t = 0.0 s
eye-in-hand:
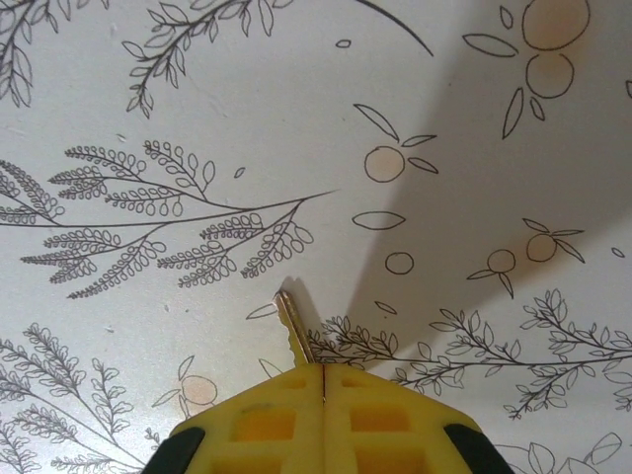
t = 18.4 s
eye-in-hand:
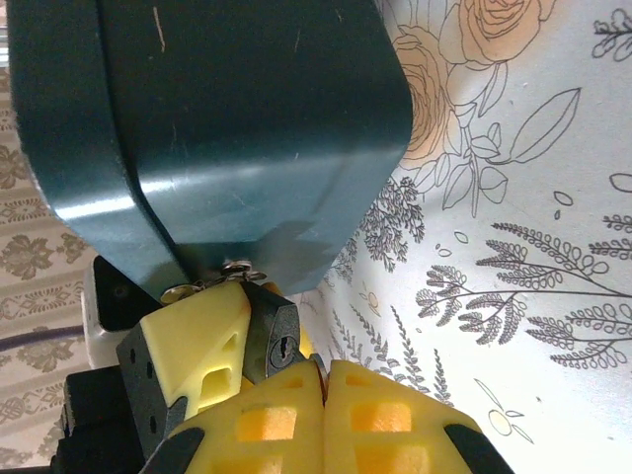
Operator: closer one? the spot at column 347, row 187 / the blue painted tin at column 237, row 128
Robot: the blue painted tin at column 237, row 128
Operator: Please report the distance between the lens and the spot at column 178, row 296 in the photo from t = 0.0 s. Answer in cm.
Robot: ~9.3 centimetres
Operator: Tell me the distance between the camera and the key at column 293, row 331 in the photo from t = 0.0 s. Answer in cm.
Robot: ~9.3 centimetres
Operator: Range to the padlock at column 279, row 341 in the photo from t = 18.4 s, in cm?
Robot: ~12.4 centimetres
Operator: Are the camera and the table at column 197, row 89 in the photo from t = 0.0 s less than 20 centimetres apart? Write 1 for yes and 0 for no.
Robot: 1
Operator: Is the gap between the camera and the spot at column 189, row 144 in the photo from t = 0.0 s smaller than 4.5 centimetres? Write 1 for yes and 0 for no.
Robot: 0
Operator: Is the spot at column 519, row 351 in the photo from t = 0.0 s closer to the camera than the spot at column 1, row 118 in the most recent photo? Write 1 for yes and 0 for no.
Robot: 1
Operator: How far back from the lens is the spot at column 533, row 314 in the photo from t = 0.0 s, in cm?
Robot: ~8.9 centimetres
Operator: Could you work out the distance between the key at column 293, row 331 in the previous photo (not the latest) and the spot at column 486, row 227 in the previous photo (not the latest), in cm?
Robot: ~5.0 centimetres
